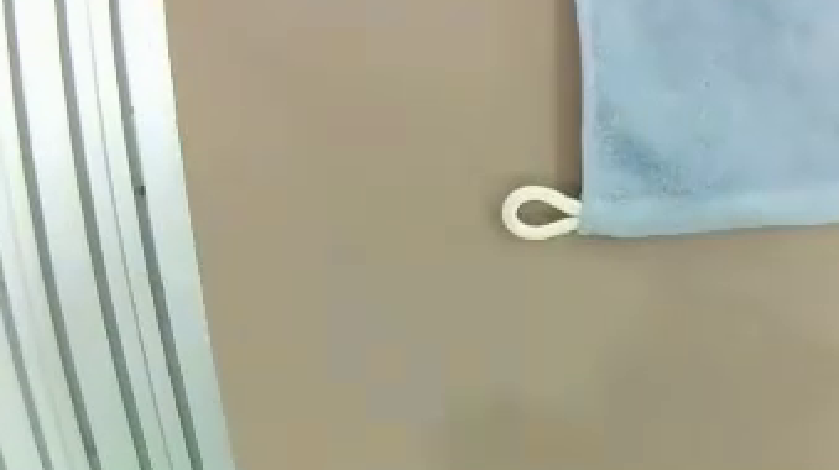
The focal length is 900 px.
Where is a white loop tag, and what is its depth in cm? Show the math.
Location: (520, 196)
Opposite edges: (503, 213), (577, 213)
Size in the image = 577 - 503 = 74 px
Physical size ≈ 3.0 cm
Depth = focal length * physical size / size in the image = 900 * 3.0 / 74 = 36.5 cm
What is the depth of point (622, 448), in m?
0.390
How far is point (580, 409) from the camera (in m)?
0.380
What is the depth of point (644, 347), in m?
0.379
